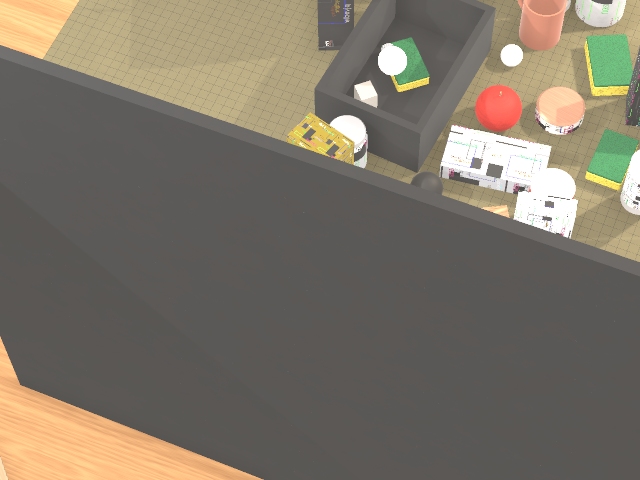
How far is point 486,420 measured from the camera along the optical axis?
2.540 metres

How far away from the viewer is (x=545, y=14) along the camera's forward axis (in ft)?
9.375

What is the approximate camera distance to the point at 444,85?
265.0cm

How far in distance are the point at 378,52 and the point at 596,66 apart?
1.281ft

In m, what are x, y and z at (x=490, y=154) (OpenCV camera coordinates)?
(0.292, -0.146, 2.676)

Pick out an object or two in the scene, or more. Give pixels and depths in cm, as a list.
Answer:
- bulb [392,59]: 271.4 cm

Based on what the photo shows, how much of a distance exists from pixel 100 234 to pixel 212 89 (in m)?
0.403

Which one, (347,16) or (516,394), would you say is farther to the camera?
(347,16)

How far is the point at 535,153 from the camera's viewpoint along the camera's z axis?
267.6cm

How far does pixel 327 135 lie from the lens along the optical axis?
2550mm

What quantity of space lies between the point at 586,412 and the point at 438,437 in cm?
36.7

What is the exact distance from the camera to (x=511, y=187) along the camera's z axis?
266.5 cm

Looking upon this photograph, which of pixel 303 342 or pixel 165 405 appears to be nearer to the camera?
pixel 303 342

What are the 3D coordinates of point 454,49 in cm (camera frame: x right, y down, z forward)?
(24.4, -34.5, 283.5)

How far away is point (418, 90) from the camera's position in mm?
2789

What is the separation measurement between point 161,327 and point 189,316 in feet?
0.350

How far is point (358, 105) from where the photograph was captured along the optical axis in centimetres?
263.1

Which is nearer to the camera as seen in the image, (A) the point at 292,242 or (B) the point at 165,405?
(A) the point at 292,242
